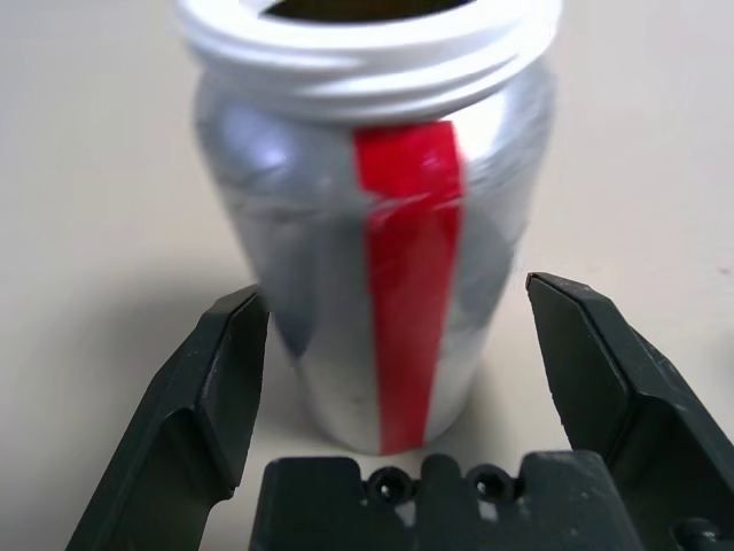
[request] If you measured straight from pixel column 418, row 503 to pixel column 593, row 409 with a ruler, what would you get? I need it in centimetres.
[reply] 4.9
[request] Measure the straight-line distance from pixel column 471, row 455 to pixel column 221, row 346. I need it in centimetres.
[reply] 8.7
[request] How far from the camera would you say pixel column 221, row 346 is? I need it in centimetres.
[reply] 9.0
